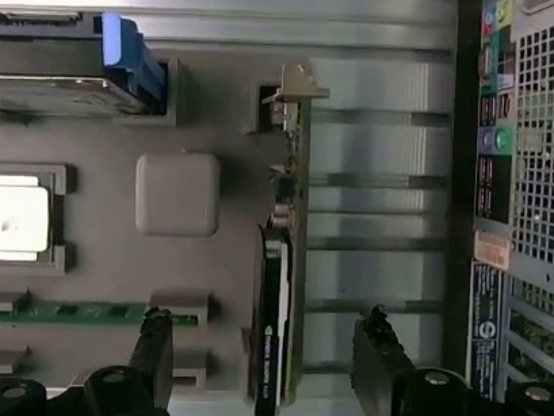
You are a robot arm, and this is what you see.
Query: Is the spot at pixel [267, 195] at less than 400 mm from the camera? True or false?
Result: true
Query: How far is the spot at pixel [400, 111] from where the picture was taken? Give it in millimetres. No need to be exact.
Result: Looks like 336 mm.
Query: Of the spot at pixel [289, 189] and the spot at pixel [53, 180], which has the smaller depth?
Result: Going with the spot at pixel [289, 189].
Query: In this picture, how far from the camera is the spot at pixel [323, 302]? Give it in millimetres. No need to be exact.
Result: That's 345 mm.
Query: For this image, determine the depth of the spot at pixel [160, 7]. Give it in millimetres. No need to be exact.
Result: Close to 315 mm.
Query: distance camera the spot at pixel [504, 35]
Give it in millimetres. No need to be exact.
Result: I'd say 293 mm.
